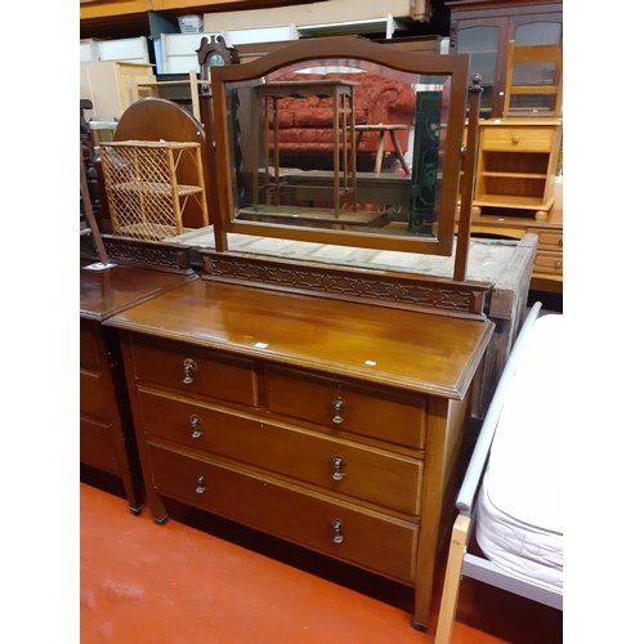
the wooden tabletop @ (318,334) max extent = 106cm
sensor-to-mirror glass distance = 230cm
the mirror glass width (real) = 77cm
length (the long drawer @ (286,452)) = 82cm
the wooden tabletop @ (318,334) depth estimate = 199cm
